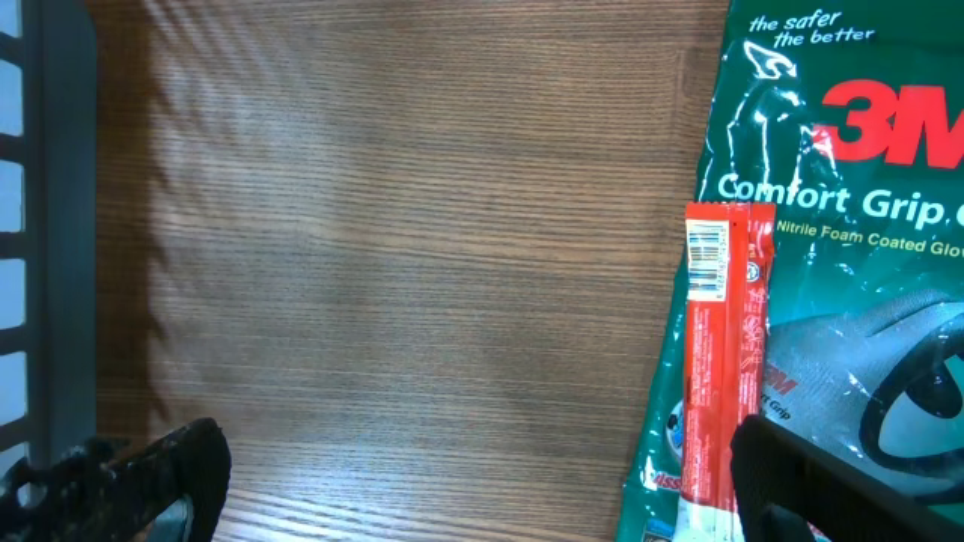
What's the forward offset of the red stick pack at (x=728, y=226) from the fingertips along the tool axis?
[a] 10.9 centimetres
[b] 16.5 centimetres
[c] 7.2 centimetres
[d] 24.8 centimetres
a
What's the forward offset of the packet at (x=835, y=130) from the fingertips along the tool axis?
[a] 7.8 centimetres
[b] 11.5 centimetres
b
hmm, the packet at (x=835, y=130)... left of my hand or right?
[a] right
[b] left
a
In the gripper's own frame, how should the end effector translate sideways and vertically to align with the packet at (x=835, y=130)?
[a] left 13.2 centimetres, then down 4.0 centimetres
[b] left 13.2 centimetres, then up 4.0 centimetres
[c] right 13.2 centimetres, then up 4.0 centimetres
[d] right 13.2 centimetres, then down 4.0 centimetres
c
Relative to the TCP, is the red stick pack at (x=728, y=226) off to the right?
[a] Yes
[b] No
a
